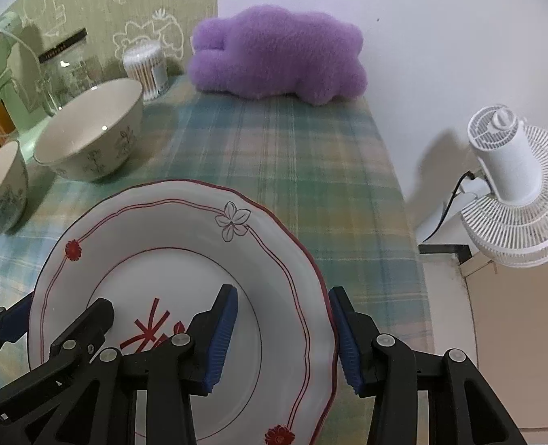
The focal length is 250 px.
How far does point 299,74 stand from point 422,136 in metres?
0.330

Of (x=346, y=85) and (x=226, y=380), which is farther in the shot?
(x=346, y=85)

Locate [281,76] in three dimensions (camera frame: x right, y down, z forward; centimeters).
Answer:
(0.8, -16.9, 25.4)

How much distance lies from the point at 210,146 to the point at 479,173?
406 millimetres

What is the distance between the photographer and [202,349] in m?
0.071

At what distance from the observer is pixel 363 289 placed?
6.70 inches

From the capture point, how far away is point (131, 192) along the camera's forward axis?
13.1cm

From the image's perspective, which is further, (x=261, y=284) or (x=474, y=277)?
(x=474, y=277)

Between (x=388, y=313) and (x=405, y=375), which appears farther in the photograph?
(x=388, y=313)

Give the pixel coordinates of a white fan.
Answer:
(521, 191)

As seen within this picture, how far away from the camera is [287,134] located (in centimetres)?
24.9

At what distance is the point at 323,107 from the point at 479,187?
29.2cm

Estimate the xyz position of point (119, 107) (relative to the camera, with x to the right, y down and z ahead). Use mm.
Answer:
(-160, -120, 202)

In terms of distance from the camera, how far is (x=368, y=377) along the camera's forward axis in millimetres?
62

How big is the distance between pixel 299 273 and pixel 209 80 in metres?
0.266

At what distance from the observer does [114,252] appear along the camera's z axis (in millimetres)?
129

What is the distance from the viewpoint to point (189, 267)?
133 millimetres

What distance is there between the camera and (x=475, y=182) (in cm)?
30.8
